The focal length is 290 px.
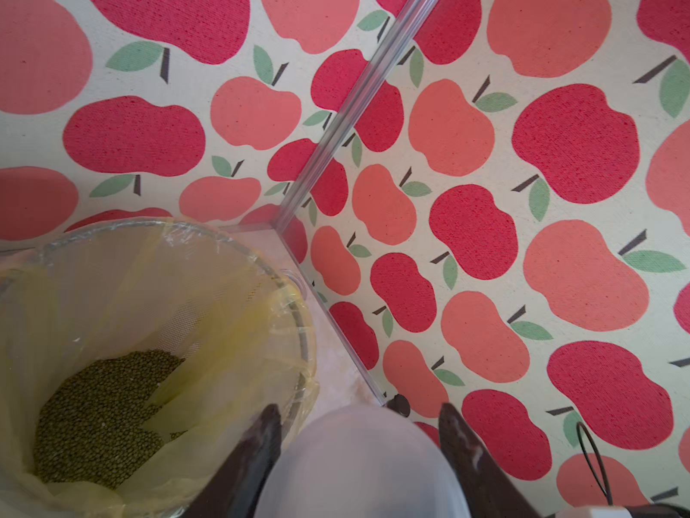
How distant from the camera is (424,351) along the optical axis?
0.664 m

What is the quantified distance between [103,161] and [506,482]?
582mm

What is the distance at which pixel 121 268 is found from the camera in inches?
11.53

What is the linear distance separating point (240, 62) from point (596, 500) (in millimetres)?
940

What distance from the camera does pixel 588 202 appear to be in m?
0.446

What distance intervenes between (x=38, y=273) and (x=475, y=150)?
60.0cm

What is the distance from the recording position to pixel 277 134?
24.30 inches

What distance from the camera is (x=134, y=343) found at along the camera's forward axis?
0.397 meters

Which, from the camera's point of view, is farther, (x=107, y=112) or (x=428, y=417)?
(x=428, y=417)

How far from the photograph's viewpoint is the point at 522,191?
499 mm

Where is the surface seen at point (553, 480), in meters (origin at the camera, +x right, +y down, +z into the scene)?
(0.406, 0.403, 0.549)

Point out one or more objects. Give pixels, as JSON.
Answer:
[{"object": "mesh bin", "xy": [284, 287]}]

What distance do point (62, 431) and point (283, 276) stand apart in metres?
0.295

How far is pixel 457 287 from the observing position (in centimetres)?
59.5

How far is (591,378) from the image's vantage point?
483 millimetres

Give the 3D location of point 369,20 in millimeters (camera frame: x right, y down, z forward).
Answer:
(47, -420, 535)

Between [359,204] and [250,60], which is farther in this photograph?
[359,204]

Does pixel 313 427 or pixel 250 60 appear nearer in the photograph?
pixel 313 427
